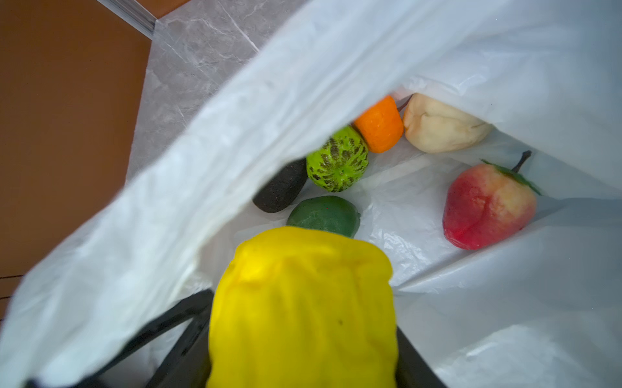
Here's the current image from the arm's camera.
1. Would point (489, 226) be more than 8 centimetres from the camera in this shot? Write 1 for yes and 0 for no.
1
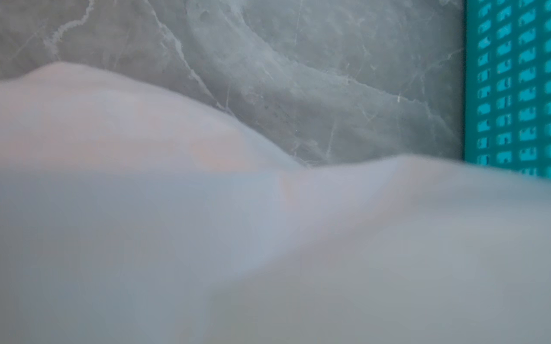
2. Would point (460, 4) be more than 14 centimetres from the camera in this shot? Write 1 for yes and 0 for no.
1
